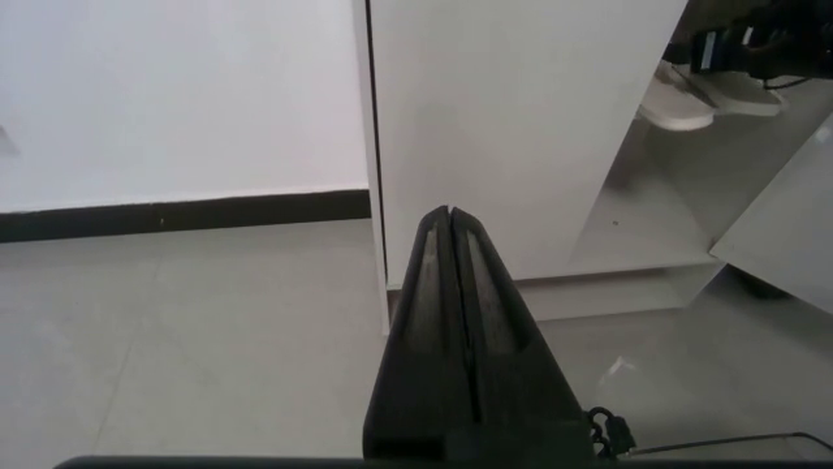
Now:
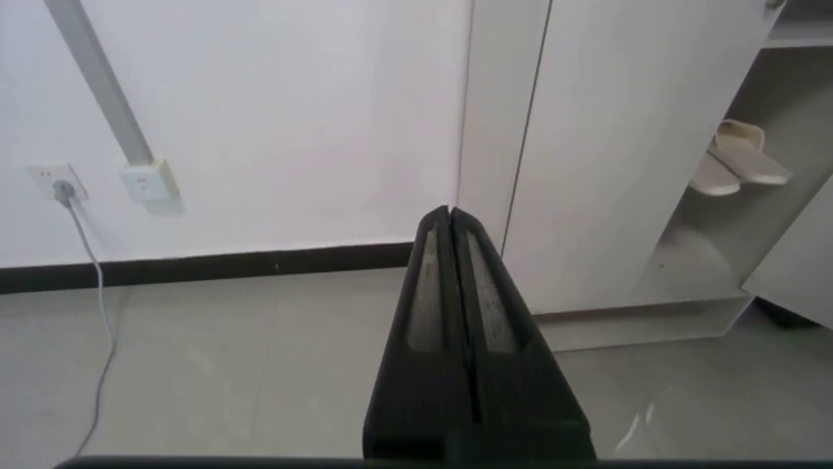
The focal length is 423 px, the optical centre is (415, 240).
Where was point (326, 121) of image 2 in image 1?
[168, 32]
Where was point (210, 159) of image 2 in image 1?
[25, 84]
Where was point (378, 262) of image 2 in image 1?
[280, 217]
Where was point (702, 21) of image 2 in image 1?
out of view
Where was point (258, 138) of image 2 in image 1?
[82, 56]
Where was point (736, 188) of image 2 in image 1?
[708, 121]
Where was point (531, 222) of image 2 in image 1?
[403, 164]
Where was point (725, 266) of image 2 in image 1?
[694, 224]
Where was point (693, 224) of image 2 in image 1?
[658, 168]
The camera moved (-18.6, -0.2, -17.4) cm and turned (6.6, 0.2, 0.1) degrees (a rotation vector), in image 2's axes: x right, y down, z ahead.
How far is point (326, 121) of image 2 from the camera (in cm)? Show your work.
In image 1: (168, 32)
Lens distortion: small
Corrected for the turn = (168, 32) rotated by (-6.6, -0.2, -0.1) degrees = (178, 90)
Shift in x = 178 − 326 = -148 px
Pixels from centre = 178 − 415 = -237 px
Depth = (focal length × move right − pixels from centre × move ahead) ÷ shift = (423 × (-18.6) − (-237) × (-17.4)) ÷ (-148) = (-7867.8 − 4123.8) ÷ (-148) = -11991.6 ÷ (-148) = 81.0 cm
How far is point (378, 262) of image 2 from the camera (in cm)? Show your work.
In image 1: (280, 217)
Lens distortion: small
Corrected for the turn = (280, 217) rotated by (-6.6, -0.2, -0.1) degrees = (278, 266)
Shift in x = 278 − 378 = -100 px
Pixels from centre = 278 − 415 = -137 px
Depth = (focal length × move right − pixels from centre × move ahead) ÷ shift = (423 × (-18.6) − (-137) × (-17.4)) ÷ (-100) = (-7867.8 − 2383.8) ÷ (-100) = -10251.6 ÷ (-100) = 102.5 cm
